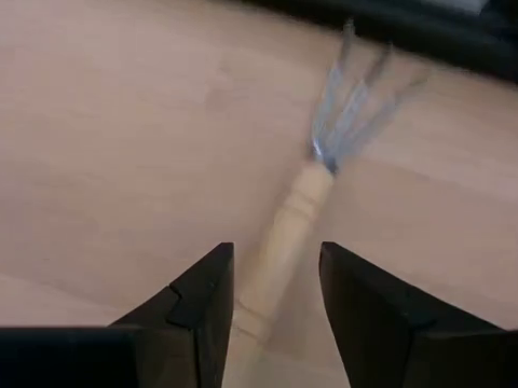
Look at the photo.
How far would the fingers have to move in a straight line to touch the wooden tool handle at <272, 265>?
3.3 cm in a straight line.

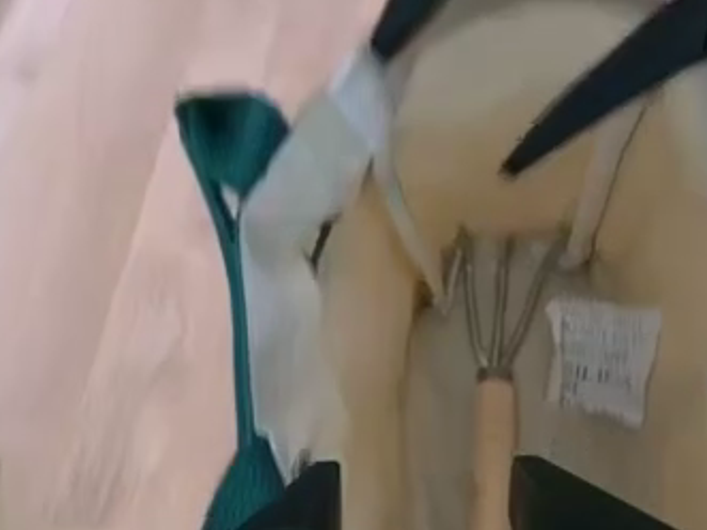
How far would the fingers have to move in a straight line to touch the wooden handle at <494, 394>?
17.8 cm in a straight line.

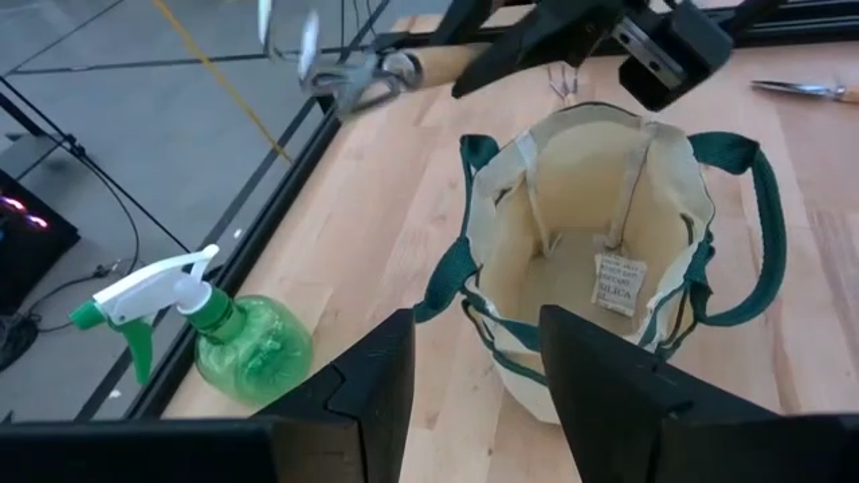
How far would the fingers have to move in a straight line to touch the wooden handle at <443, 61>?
12.7 cm in a straight line.

